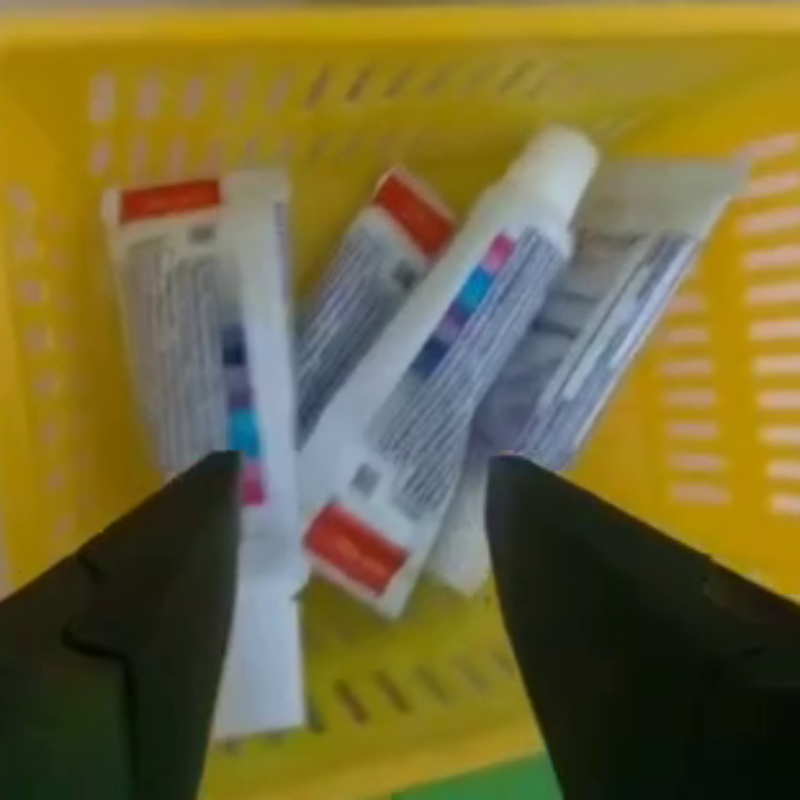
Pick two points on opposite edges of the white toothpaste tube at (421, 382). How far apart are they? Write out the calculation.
Actual size ≈ 9.5 cm
Endpoints: (329, 580), (536, 137)
Apparent size = sqrt((536 - 329)^2 + (580 - 137)^2) = 489 px
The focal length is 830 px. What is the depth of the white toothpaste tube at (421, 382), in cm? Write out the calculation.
Distance from the camera = focal length * actual size / apparent size = 830 * 9.5 / 489 = 16.1 cm
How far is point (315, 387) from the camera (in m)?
0.152
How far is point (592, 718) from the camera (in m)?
0.076
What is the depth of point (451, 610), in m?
0.162
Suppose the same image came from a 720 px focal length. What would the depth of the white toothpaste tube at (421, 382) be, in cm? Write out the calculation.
Distance from the camera = focal length * actual size / apparent size = 720 * 9.5 / 489 = 14.0 cm
